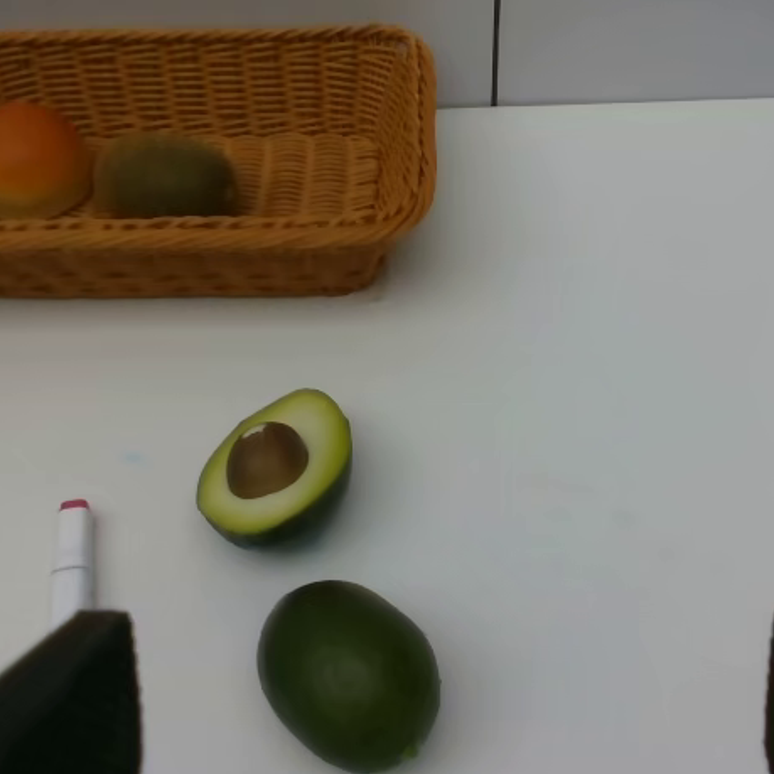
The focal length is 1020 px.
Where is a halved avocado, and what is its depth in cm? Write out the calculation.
Position in the image: (275, 466)
Edge pixels: (220, 534), (341, 414)
Apparent size = √((341 - 220)² + (534 - 414)²) = 170 px
True size ≈ 7.5 cm
Depth = focal length × true size / apparent size = 1020 × 7.5 / 170 = 45.0 cm
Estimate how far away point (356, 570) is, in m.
0.446
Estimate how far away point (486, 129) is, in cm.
66.6
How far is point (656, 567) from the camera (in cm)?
45.0
